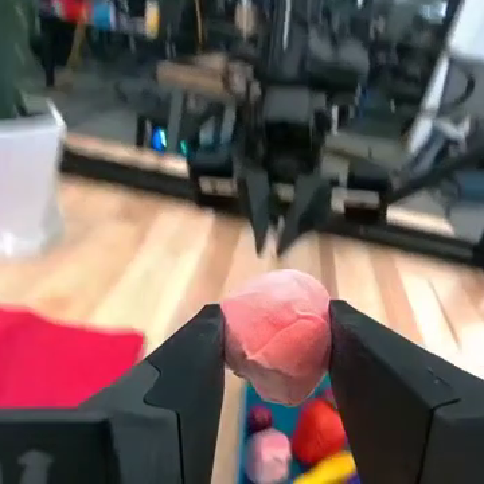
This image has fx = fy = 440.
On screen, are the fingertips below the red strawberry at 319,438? no
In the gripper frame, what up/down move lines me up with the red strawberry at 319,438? 174 mm down
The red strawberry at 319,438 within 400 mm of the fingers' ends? yes
